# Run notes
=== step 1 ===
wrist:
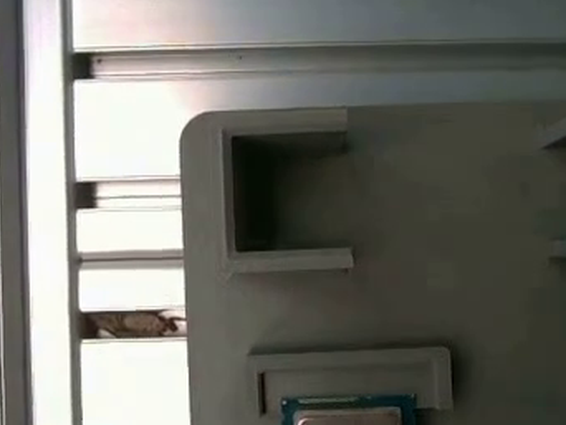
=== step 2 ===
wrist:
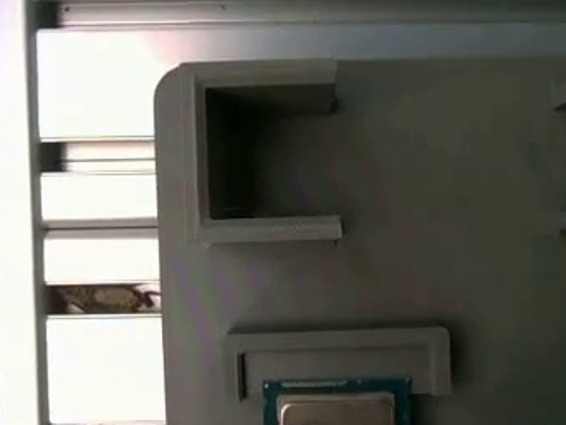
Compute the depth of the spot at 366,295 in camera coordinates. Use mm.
175 mm
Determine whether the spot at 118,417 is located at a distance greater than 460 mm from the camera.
nope
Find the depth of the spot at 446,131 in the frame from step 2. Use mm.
175 mm
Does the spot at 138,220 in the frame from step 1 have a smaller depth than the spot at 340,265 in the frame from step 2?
nope
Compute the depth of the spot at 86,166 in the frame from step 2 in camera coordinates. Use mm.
188 mm
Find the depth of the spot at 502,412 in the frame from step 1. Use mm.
188 mm
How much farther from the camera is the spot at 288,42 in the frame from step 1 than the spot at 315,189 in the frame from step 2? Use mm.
28 mm
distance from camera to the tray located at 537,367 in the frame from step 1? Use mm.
189 mm
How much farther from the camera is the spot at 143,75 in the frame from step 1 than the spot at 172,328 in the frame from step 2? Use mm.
31 mm
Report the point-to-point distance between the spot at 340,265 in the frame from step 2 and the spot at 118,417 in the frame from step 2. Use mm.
77 mm
